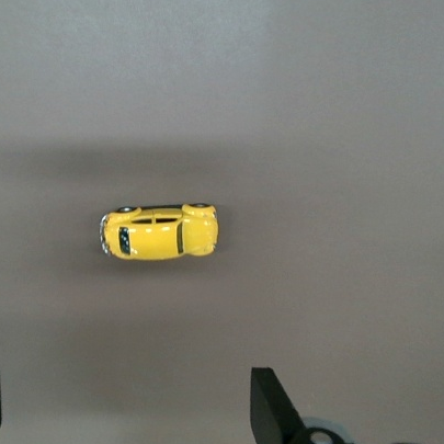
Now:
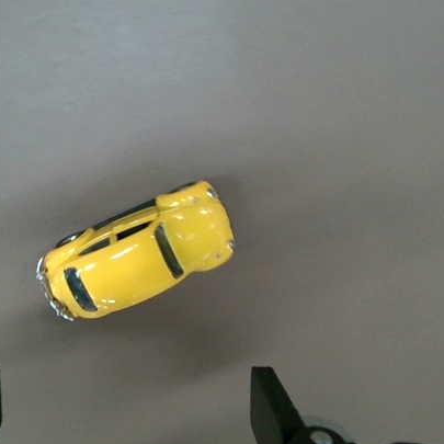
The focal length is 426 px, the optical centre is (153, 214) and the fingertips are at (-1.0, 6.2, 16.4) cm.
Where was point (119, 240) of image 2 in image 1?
[157, 222]
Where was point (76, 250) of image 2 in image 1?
[129, 218]
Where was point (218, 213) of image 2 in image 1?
[213, 226]
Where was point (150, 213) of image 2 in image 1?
[178, 213]
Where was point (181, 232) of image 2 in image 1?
[190, 231]
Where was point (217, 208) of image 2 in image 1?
[213, 224]
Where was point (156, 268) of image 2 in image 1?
[170, 244]
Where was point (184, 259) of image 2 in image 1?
[186, 245]
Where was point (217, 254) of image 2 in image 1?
[204, 249]
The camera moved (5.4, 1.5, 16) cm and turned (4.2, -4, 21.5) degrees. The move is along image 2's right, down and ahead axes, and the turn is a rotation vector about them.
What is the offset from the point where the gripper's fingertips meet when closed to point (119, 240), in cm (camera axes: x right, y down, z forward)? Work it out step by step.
Same point in image 1: (157, 222)
Lens distortion: small
Without the rotation = (157, 222) rotated by (-4.2, 4, -21.5) degrees = (195, 245)
Disparity in x = 195 - 119 = 76 px
Pixels from centre = 195 - 153 = 42 px
Depth = (focal length * move right - pixels from centre * move ahead) / disparity = (426 * 5.4 - 42 * 16) / 76 = (2300.4 - 672) / 76 = 1628.4 / 76 = 21.4 cm
Right of the camera = (x - centre x) * depth / focal length = (119 - 153) * 21.4 / 426 = -1.7 cm
Down from the camera = (y - centre y) * depth / focal length = (240 - 214) * 21.4 / 426 = 1.3 cm
Offset = (right, down, depth) - fingertips = (-1.7, 1.3, 21.4) - (-1.0, 6.2, 16.4) = (-0.7, -4.9, 5.0) cm
Would the fingertips close on that exact spot? no
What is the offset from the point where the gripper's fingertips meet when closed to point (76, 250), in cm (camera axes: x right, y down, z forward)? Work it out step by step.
Same point in image 1: (129, 218)
Lens distortion: small
Without the rotation = (129, 218) rotated by (-4.2, 4, -21.5) degrees = (167, 252)
Disparity in x = 167 - 76 = 91 px
Pixels from centre = 167 - 153 = 14 px
Depth = (focal length * move right - pixels from centre * move ahead) / disparity = (426 * 5.4 - 14 * 16) / 91 = (2300.4 - 224) / 91 = 2076.4 / 91 = 22.8 cm
Right of the camera = (x - centre x) * depth / focal length = (76 - 153) * 22.8 / 426 = -4.1 cm
Down from the camera = (y - centre y) * depth / focal length = (250 - 214) * 22.8 / 426 = 1.9 cm
Offset = (right, down, depth) - fingertips = (-4.1, 1.9, 22.8) - (-1.0, 6.2, 16.4) = (-3.1, -4.3, 6.4) cm
Would the fingertips close on that exact spot? no
